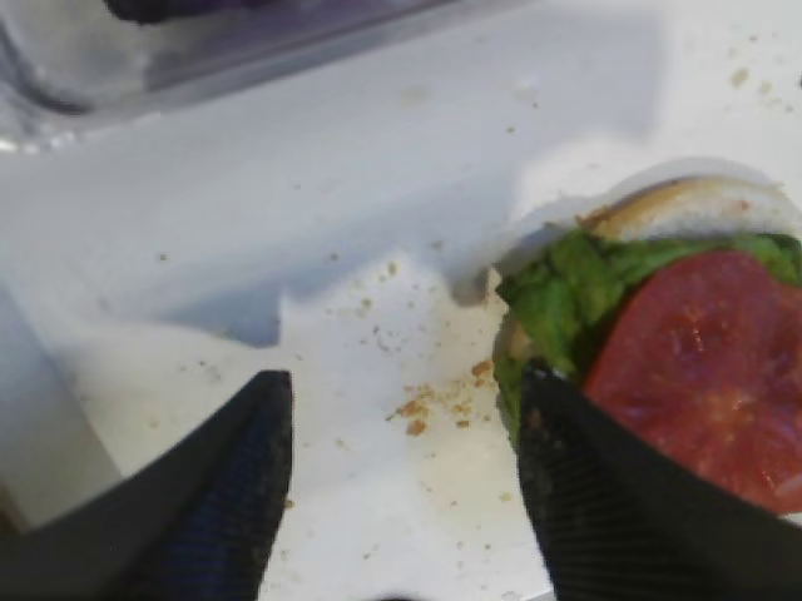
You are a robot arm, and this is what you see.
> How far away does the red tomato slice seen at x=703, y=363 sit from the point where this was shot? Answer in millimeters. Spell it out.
one hundred forty-four millimetres
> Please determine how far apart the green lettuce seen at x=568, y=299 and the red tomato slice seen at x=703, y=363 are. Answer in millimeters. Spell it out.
thirty-six millimetres
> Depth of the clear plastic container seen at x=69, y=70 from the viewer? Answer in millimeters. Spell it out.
one hundred twelve millimetres
